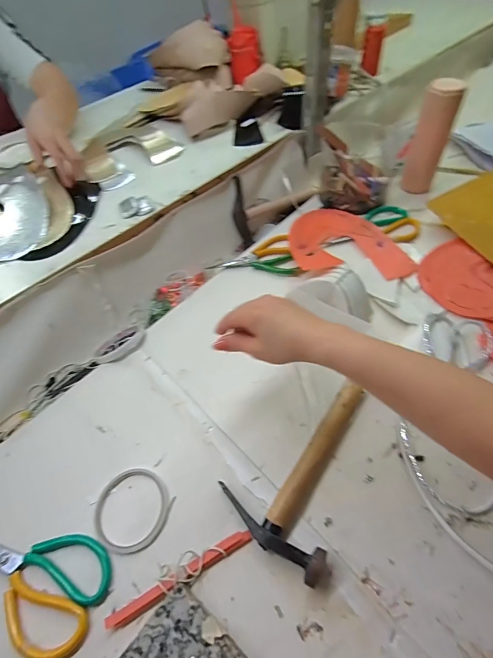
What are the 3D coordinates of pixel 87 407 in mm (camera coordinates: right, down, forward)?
(-228, 112, 505)

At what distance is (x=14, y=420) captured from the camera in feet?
1.784

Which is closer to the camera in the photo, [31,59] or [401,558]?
[401,558]

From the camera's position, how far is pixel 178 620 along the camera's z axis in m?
0.338

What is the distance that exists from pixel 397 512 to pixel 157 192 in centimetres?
61.9

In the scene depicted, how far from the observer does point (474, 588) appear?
35.6cm

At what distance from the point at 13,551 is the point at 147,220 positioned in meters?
0.504

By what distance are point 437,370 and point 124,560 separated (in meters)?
0.387

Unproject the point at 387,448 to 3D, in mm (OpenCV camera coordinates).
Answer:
(178, 151, 443)

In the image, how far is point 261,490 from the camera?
0.422 meters

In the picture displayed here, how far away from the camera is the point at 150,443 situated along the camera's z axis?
18.46 inches

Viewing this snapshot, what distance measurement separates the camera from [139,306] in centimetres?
63.1

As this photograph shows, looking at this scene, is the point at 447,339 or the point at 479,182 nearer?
the point at 447,339

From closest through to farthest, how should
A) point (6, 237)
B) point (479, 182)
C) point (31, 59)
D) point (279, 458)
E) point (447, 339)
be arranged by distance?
point (279, 458) < point (447, 339) < point (6, 237) < point (479, 182) < point (31, 59)

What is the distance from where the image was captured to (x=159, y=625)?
0.338m

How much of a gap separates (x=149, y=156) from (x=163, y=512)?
65.2cm

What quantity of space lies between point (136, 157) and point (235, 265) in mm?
316

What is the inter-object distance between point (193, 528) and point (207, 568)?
0.044 metres

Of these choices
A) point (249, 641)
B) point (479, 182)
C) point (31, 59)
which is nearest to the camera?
point (249, 641)

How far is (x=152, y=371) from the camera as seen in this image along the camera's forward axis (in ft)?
1.765

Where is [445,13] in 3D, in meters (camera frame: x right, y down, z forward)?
(0.702, -1.112, 1.239)

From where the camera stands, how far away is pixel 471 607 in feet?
1.141

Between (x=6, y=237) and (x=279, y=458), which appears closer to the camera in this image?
(x=279, y=458)
